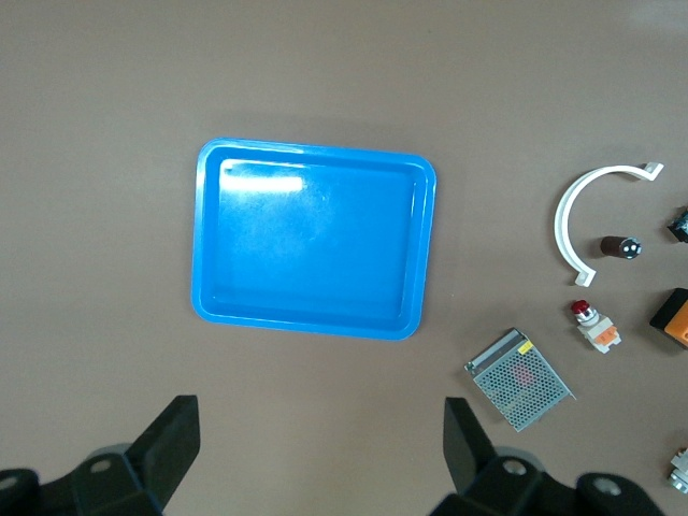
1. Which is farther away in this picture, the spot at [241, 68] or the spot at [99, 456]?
The spot at [241, 68].
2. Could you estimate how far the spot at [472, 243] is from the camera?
615 millimetres.
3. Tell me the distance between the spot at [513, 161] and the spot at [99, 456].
611 millimetres.
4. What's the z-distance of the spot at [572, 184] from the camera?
602 millimetres.
